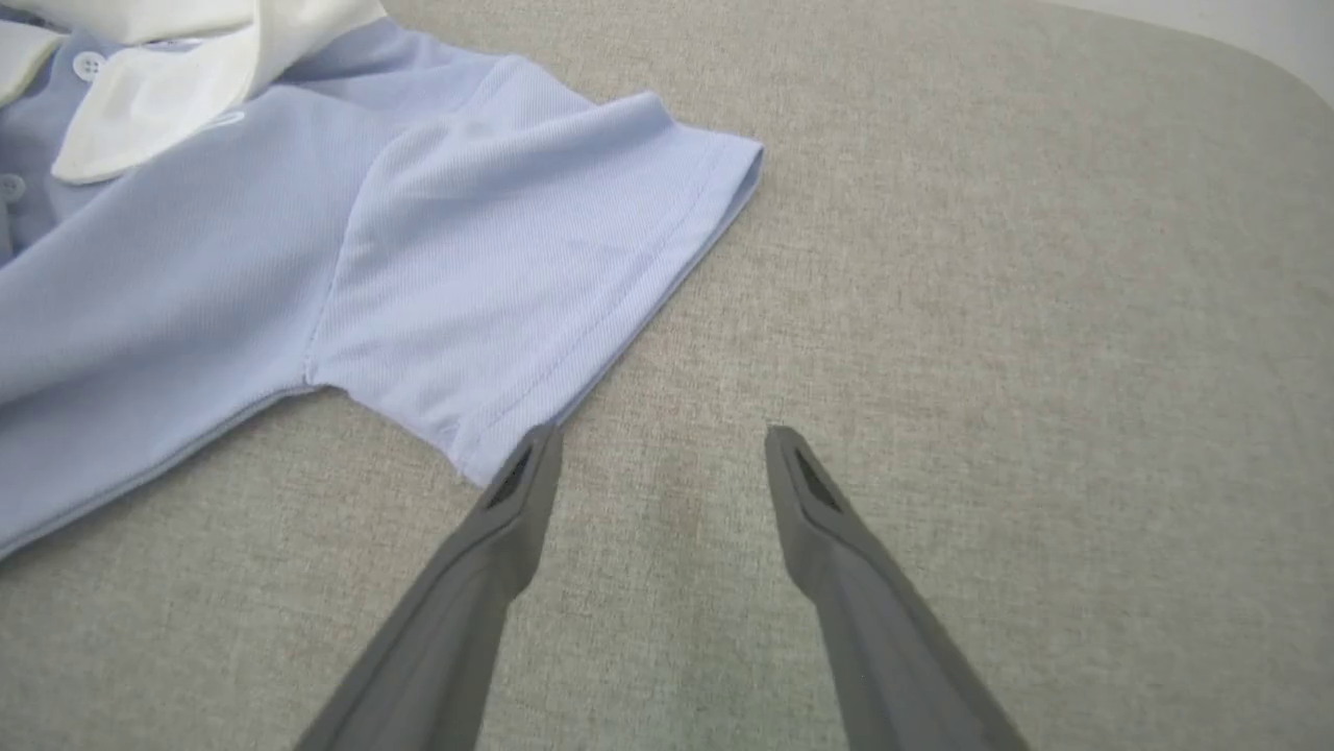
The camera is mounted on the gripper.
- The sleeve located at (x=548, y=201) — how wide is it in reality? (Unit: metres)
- Approx. 0.141 metres
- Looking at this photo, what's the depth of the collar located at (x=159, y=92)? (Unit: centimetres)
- Approx. 18.7 centimetres
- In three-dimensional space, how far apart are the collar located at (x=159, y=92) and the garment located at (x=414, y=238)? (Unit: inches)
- Approx. 5.2 inches
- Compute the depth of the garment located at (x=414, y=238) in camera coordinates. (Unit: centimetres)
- Approx. 16.6 centimetres
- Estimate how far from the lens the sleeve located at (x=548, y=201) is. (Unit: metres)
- Approx. 0.178 metres
